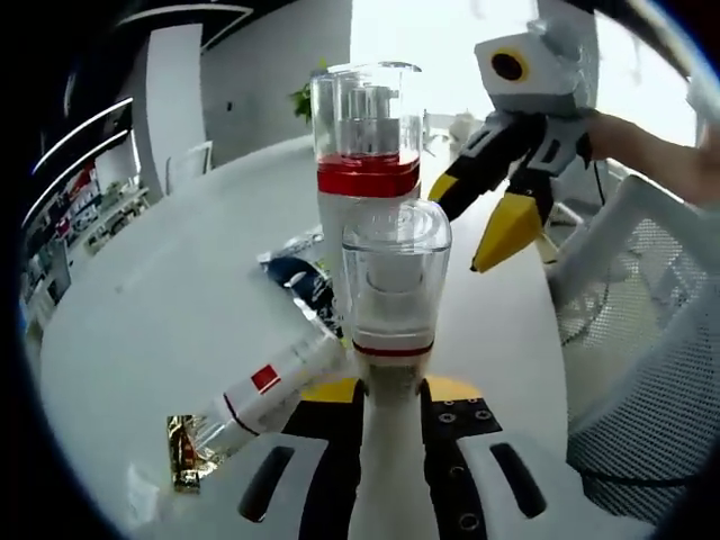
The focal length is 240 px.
camera to point (x=275, y=249) longer than camera to point (x=244, y=350)?
A) Yes
B) No
Answer: A)
Distance from camera: which is greater, point (x=407, y=338) or point (x=476, y=161)?
A) point (x=476, y=161)
B) point (x=407, y=338)
Answer: A)
Of point (x=322, y=133) and point (x=293, y=326), which has the smaller depth?
A) point (x=322, y=133)
B) point (x=293, y=326)
Answer: A)
How far into the scene is point (x=469, y=308), counting from the camera?
A) 12 centimetres
B) 19 centimetres
Answer: B)
Compute the norm of the vector from point (x=275, y=249) to point (x=469, y=308).
A) 15 centimetres
B) 23 centimetres
C) 10 centimetres
Answer: B)
If you measured straight from point (x=322, y=133) to point (x=293, y=326) with a ruler, what would you get?
A) 32 centimetres
B) 15 centimetres
Answer: B)
